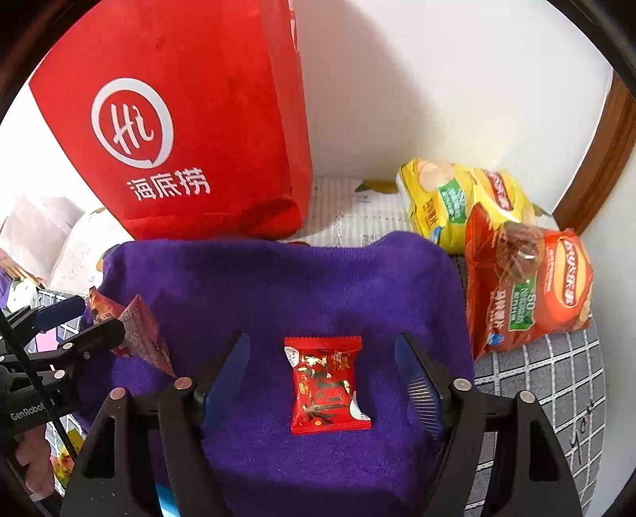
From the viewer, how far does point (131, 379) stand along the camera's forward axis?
0.16 meters

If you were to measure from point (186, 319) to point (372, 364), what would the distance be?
0.542 ft

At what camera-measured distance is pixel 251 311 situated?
0.646ft

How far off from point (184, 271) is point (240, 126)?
0.14 metres

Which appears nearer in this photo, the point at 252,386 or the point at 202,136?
the point at 202,136

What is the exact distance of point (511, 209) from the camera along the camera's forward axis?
0.640ft

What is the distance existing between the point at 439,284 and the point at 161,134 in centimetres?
22.7

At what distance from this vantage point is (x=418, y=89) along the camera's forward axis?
0.632 feet

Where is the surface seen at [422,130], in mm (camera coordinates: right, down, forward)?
(117, -164, 236)

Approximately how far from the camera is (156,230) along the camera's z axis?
8.66 inches

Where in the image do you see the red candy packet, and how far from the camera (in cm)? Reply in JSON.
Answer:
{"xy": [328, 384], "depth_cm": 15.1}

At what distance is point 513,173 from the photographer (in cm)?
26.2

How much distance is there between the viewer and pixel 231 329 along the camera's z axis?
7.49 inches

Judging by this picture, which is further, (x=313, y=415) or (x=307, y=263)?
(x=307, y=263)

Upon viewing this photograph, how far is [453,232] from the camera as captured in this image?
0.19 m

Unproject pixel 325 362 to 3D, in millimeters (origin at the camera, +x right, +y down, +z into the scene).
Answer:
(2, 62, 157)

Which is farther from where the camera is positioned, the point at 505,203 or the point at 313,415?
the point at 505,203

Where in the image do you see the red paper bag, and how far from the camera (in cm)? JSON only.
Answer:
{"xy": [179, 131], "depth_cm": 12.4}

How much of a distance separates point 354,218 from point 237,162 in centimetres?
14.1
